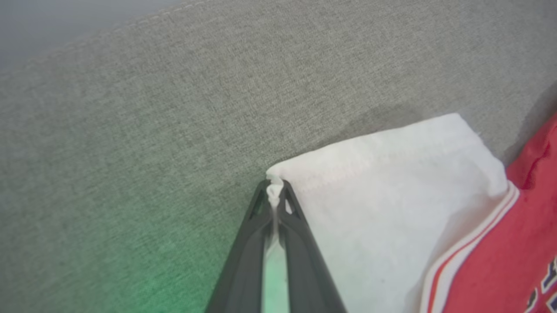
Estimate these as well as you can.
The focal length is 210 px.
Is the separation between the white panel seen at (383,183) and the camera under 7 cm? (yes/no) No
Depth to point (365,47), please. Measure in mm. Maybe 134 mm.
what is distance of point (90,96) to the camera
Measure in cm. I'd say 9.6 cm.
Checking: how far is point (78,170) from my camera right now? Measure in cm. Close to 9.0 cm.
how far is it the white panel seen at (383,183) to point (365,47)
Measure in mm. Around 84 mm.
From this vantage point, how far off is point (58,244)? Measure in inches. About 3.3 in from the camera.
